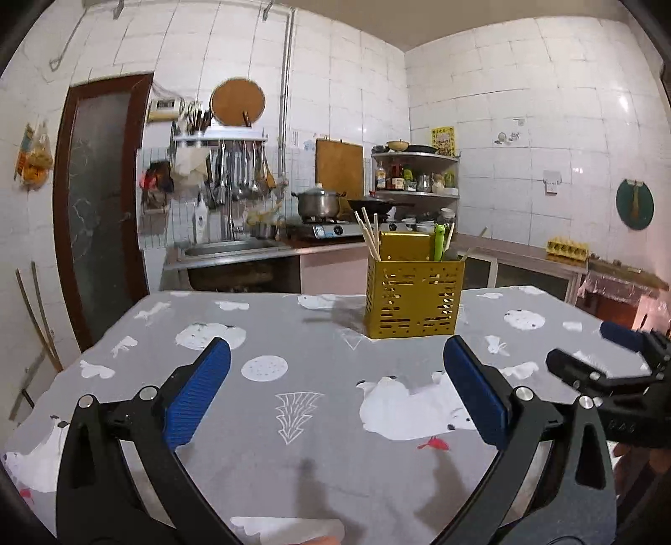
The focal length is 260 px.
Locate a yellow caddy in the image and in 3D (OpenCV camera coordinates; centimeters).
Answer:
(414,297), at (12.5, 4.8, 39.5)

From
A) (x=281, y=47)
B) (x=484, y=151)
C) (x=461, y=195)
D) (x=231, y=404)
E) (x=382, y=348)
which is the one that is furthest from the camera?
(x=461, y=195)

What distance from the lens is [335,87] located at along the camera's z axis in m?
1.717

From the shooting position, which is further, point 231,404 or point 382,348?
point 382,348

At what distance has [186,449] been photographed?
16.7 cm

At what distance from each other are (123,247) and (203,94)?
106.5 cm

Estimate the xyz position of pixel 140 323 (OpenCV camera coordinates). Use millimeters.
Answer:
(-365, 105, 375)

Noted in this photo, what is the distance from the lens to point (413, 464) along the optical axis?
0.565ft

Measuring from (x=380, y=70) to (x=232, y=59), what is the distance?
1.401 metres

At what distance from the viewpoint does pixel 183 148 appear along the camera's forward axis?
44.54 inches

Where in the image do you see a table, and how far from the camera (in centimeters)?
(268, 335), 40.1 centimeters

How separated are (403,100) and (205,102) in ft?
6.118

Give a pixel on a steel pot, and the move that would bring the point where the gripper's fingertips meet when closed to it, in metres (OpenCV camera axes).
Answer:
(316,202), offset (-0.104, -0.398, 1.292)

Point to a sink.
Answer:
(228, 247)

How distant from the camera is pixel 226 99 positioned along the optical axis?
128.8 cm

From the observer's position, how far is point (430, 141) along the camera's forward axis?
2.104 metres

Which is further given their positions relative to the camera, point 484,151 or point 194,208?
point 484,151

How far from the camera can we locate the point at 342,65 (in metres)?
1.696

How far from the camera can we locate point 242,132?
137.5 centimetres

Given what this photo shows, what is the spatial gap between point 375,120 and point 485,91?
1.029 metres

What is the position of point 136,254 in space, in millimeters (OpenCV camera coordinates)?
(-1190, -74, 1216)
